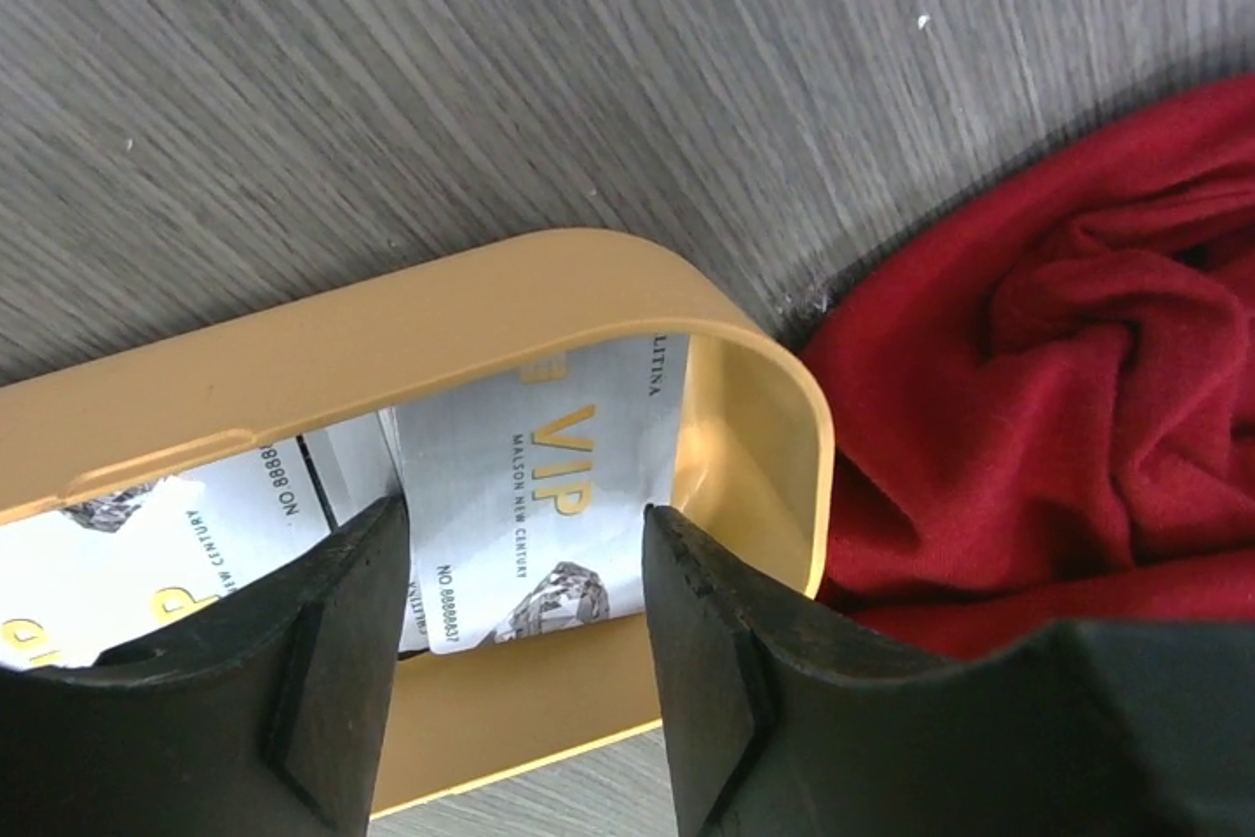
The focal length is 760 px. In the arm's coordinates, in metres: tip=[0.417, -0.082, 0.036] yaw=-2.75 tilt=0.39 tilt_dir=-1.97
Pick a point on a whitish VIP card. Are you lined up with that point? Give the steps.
Whitish VIP card: pixel (537, 449)
Going straight down, the gripper lands at: (522, 513)
Gap right in the image: about 0.003 m
Gap up in the image: about 0.016 m
Image right, in the arm's axes = (cos(yaw), sin(yaw)) = (cos(-2.75), sin(-2.75)) = (-0.924, -0.382)
Image up, in the arm's axes = (-sin(yaw), cos(yaw)) = (0.382, -0.924)
Move = gap right * image right + gap up * image up = 0.003 * (-0.924, -0.382) + 0.016 * (0.382, -0.924) = (0.003, -0.016) m
New position = tip + move = (0.417, -0.082) + (0.003, -0.016) = (0.420, -0.098) m
Distance to move = sqrt(0.003^2 + (-0.016)^2) = 0.016 m
Lined up (within 0.02 m)? 0.016 < 0.02, so yes
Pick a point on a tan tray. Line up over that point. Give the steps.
Tan tray: pixel (506, 707)
Going straight down, the gripper lands at: (522, 513)
Gap right in the image: about -0.007 m
Gap up in the image: about -0.046 m
Image right, in the arm's axes = (cos(yaw), sin(yaw)) = (cos(-2.75), sin(-2.75)) = (-0.924, -0.382)
Image up, in the arm's axes = (-sin(yaw), cos(yaw)) = (0.382, -0.924)
Move = gap right * image right + gap up * image up = -0.007 * (-0.924, -0.382) + (-0.046) * (0.382, -0.924) = (-0.011, 0.045) m
New position = tip + move = (0.417, -0.082) + (-0.011, 0.045) = (0.406, -0.037) m
Distance to move = sqrt((-0.011)^2 + 0.045^2) = 0.046 m
Already lined up (within 0.02 m)? 0.046 >= 0.02, so no
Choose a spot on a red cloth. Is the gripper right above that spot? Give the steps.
Red cloth: pixel (1041, 361)
Going straight down, the gripper lands at: (522, 513)
Gap right in the image: about 0.092 m
Gap up in the image: about 0.032 m
Image right, in the arm's axes = (cos(yaw), sin(yaw)) = (cos(-2.75), sin(-2.75)) = (-0.924, -0.382)
Image up, in the arm's axes = (-sin(yaw), cos(yaw)) = (0.382, -0.924)
Move = gap right * image right + gap up * image up = 0.092 * (-0.924, -0.382) + 0.032 * (0.382, -0.924) = (-0.073, -0.065) m
New position = tip + move = (0.417, -0.082) + (-0.073, -0.065) = (0.344, -0.147) m
Distance to move = sqrt((-0.073)^2 + (-0.065)^2) = 0.098 m
Lined up (within 0.02 m)? 0.098 >= 0.02, so no
